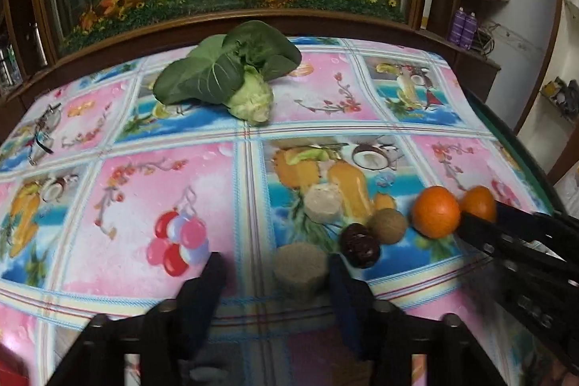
Find a stubby tan cylinder. Give the pixel, then the depth in cm. It may not be in the frame, in which case answer "none".
(299, 270), 11 centimeters
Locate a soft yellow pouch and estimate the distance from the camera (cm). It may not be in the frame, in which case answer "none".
none
Where in the image can you see a leafy green vegetable? It may not be in the frame, in which case answer "none".
(234, 73)
I'd like to know the width of the paler cylinder @ (323, 202). Give it in cm. Roughly is fine. Digits only. It may not be in the frame, in which case answer "none".
2
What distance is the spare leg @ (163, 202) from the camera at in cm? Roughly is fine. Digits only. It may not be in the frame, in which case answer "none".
none
